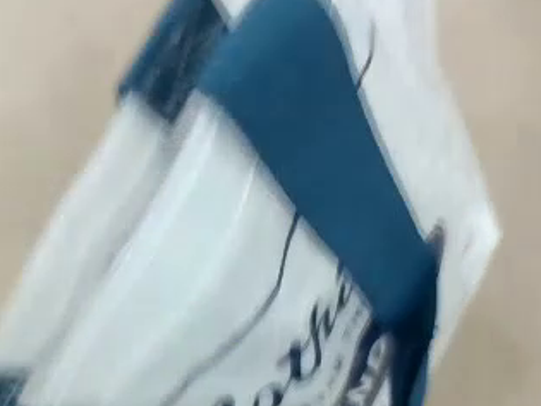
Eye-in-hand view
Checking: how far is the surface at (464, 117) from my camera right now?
Around 41.3 centimetres.

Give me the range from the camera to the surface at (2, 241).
Around 45.8 centimetres.

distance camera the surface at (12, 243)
Around 45.6 centimetres.

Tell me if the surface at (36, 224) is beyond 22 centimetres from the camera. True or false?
True.

